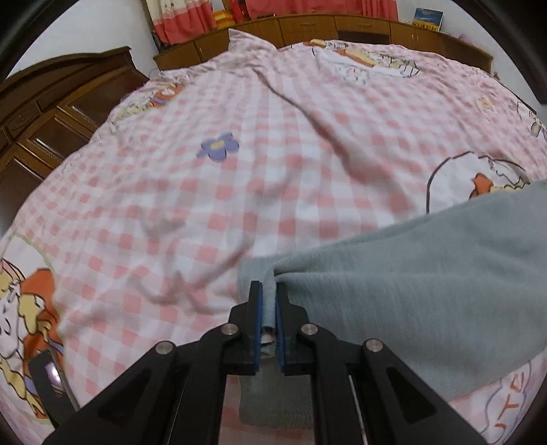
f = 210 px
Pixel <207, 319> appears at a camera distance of 14.6 cm.
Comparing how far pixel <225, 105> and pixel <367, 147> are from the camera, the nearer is pixel <367, 147>.
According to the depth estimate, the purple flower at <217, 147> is 22.3 cm from the camera.
